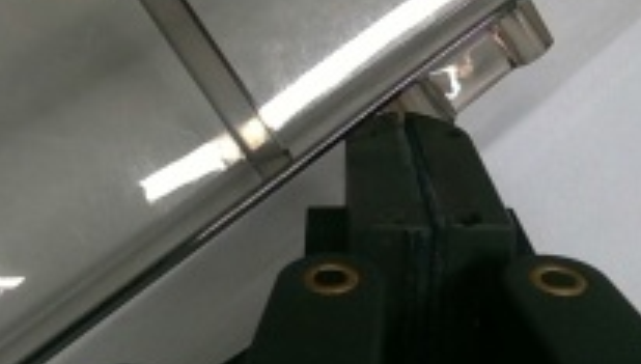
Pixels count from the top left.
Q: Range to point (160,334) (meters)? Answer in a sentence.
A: The distance between the lens and point (160,334) is 0.110 m.
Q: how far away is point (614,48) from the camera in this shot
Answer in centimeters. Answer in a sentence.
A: The distance between the lens and point (614,48) is 13.8 cm.
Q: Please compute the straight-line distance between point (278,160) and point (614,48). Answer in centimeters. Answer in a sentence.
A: The segment joining point (278,160) and point (614,48) has a length of 8.1 cm.
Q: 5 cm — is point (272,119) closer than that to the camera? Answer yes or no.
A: No.
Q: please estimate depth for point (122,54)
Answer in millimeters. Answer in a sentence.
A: Seen from the camera, point (122,54) lies at a depth of 124 mm.
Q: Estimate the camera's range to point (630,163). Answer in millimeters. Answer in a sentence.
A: Looking through the camera, point (630,163) is about 130 mm away.
